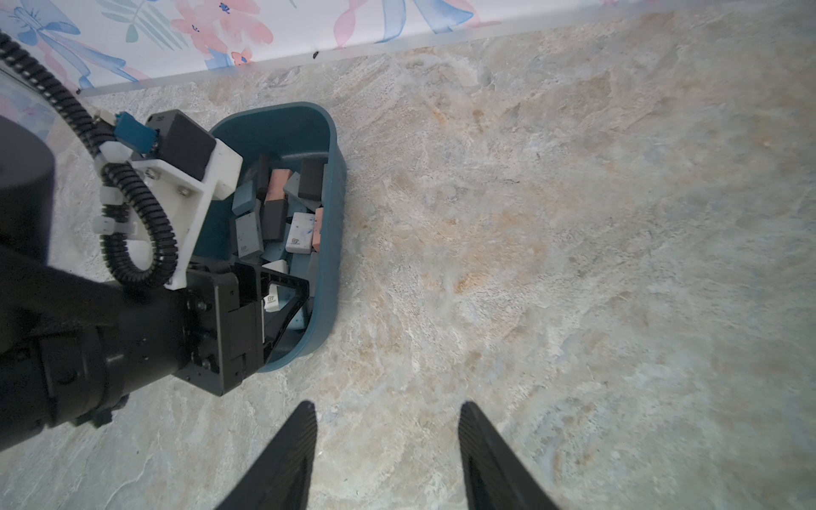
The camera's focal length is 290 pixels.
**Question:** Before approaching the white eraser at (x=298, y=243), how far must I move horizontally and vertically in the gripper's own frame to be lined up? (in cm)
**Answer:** Left 9.6 centimeters / down 3.4 centimeters

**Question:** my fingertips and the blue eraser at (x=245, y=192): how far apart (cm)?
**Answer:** 31.4 centimeters

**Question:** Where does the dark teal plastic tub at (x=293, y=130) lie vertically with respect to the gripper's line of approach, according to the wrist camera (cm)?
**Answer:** Up 6.1 centimeters

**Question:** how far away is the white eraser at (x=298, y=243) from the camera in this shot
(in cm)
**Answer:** 29.6 centimeters

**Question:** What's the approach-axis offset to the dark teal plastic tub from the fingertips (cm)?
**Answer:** 28.4 centimeters

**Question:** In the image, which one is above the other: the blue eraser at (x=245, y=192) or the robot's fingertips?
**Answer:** The blue eraser at (x=245, y=192)

